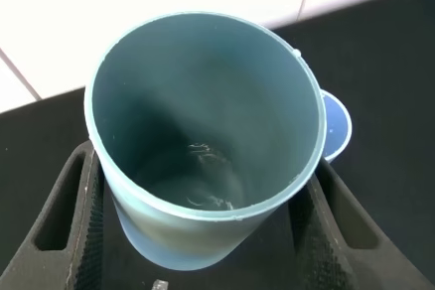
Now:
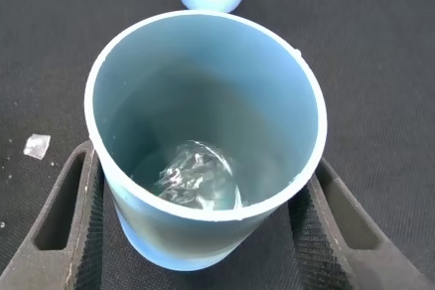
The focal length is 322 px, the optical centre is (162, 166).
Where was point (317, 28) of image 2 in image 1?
[370, 213]
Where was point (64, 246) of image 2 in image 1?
on the gripper
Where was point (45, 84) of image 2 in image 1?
hidden
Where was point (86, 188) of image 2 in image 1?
on the gripper
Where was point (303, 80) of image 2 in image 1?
on the gripper
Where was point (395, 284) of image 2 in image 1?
on the gripper
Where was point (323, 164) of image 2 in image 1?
on the gripper
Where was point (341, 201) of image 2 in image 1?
on the gripper
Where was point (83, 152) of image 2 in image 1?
on the gripper
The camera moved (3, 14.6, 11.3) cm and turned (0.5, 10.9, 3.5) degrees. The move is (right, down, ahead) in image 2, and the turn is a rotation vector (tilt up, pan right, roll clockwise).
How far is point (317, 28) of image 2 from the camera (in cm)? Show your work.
Match in image 1: (370, 213)
Lens distortion: small
Without the rotation = (370, 213) rotated by (-0.5, -10.9, -3.5) degrees = (294, 201)
Shift in y = 201 − 28 = 173 px
Pixels from centre = 201 − 166 = 35 px
Depth = (focal length × move down − pixels from centre × move ahead) ÷ shift = (322 × 14.6 − 35 × 11.3) ÷ 173 = (4701.2 − 395.5) ÷ 173 = 4305.7 ÷ 173 = 24.9 cm
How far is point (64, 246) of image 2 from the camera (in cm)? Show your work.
Match in image 1: it moves with the camera, so can't triangulate
Estimated depth ≈ 9.1 cm
